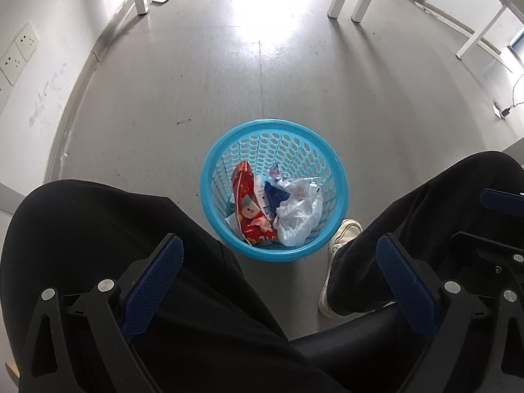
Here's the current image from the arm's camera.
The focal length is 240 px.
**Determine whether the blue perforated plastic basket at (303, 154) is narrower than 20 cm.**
No.

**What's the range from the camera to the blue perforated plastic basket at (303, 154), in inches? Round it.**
21

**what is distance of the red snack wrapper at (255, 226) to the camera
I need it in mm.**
474

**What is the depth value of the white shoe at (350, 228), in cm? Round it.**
60

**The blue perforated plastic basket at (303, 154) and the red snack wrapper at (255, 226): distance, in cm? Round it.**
19

